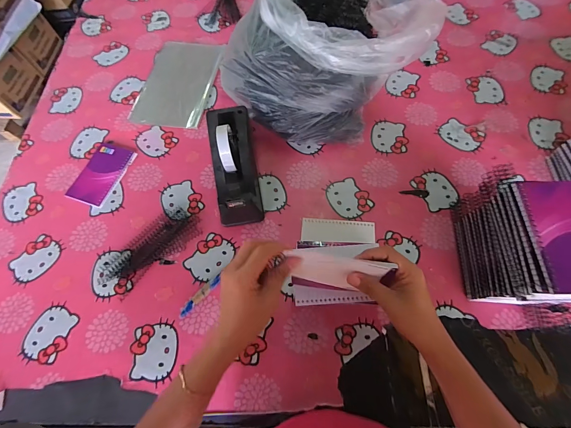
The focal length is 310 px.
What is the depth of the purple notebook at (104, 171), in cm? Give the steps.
Edges: (122, 145), (80, 202)
Physical size ≈ 14.3 cm
Apparent size = √((122 - 80)² + (202 - 145)²) = 71 px
Depth = focal length × physical size / apparent size = 310 × 14.3 / 71 = 62.4 cm
